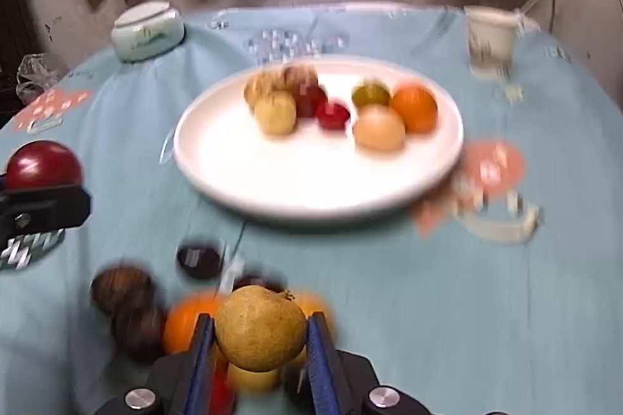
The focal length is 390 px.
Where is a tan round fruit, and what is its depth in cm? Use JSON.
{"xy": [260, 328], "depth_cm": 10.6}
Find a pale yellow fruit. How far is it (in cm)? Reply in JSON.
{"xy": [277, 109], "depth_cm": 33.4}
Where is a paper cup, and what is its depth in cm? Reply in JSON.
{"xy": [494, 29], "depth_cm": 35.1}
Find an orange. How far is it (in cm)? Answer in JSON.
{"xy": [414, 104], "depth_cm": 30.5}
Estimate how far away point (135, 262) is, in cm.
28.1
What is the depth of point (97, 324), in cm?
24.4
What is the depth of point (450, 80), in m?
0.405
